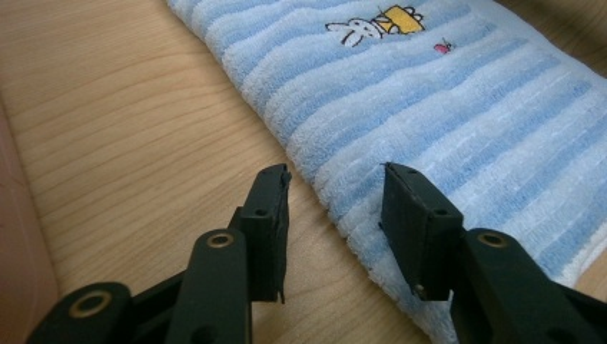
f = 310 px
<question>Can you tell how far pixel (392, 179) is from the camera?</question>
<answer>8.7 cm</answer>
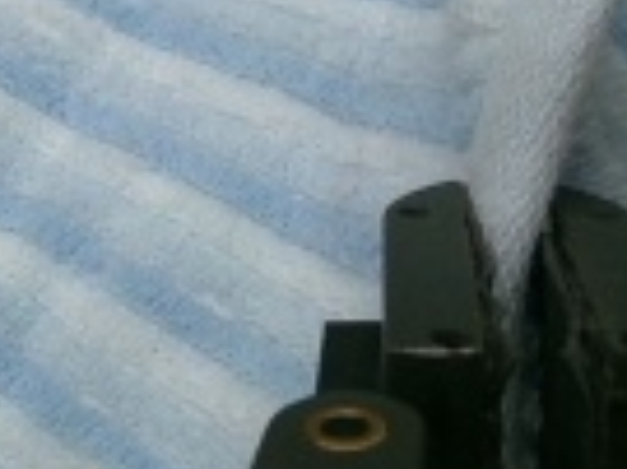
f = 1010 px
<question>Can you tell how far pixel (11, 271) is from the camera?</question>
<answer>14.4 cm</answer>
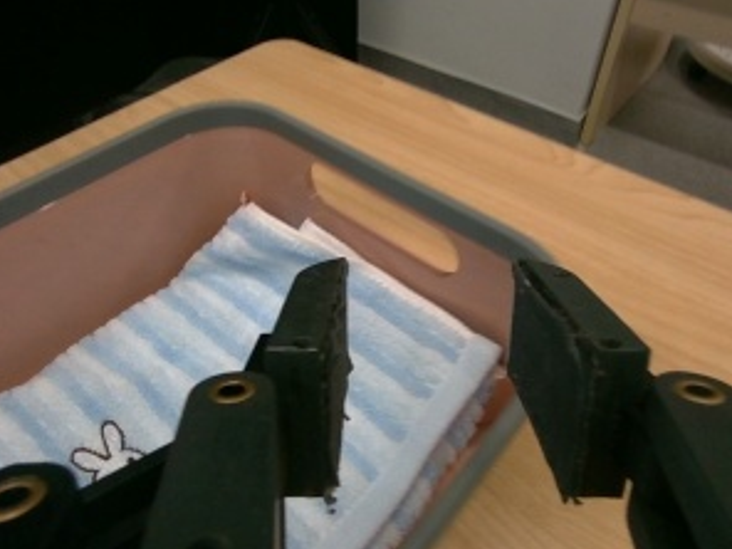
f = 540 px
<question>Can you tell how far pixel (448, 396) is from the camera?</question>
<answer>19.9 cm</answer>
